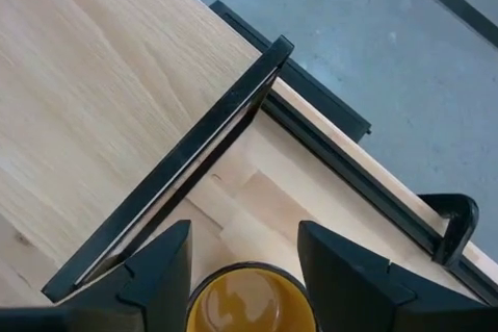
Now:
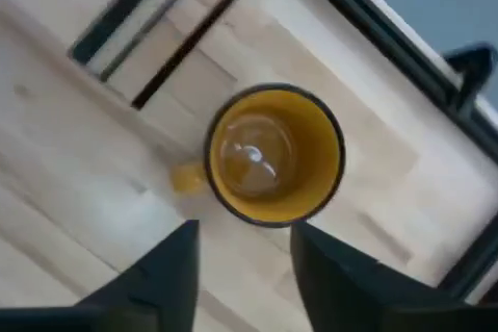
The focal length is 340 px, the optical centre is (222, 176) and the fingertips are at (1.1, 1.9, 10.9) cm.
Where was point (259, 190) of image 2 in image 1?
out of view
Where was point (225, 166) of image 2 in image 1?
[212, 310]
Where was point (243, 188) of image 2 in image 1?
out of view
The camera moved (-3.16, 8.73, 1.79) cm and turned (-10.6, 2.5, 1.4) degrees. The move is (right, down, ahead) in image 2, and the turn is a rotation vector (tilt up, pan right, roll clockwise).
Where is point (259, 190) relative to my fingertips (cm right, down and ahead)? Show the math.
Same point in image 1: out of view, so can't triangulate
Depth ≈ 34.7 cm
Right of the camera = (x - centre x) * depth / focal length = (259 - 222) * 34.7 / 340 = 3.8 cm
Down from the camera = (y - centre y) * depth / focal length = (190 - 176) * 34.7 / 340 = 1.4 cm
From the fingertips = (right, down, depth) - fingertips = (3.8, 1.4, 34.7) - (1.1, 1.9, 10.9) = (2.7, -0.5, 23.8) cm
Is that point where the fingertips would close? no
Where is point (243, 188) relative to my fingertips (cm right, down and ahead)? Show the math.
Same point in image 1: out of view, so can't triangulate
Depth ≈ 34.6 cm
Right of the camera = (x - centre x) * depth / focal length = (243 - 222) * 34.6 / 340 = 2.1 cm
Down from the camera = (y - centre y) * depth / focal length = (188 - 176) * 34.6 / 340 = 1.2 cm
From the fingertips = (right, down, depth) - fingertips = (2.1, 1.2, 34.6) - (1.1, 1.9, 10.9) = (1.0, -0.7, 23.7) cm
Is that point where the fingertips would close? no
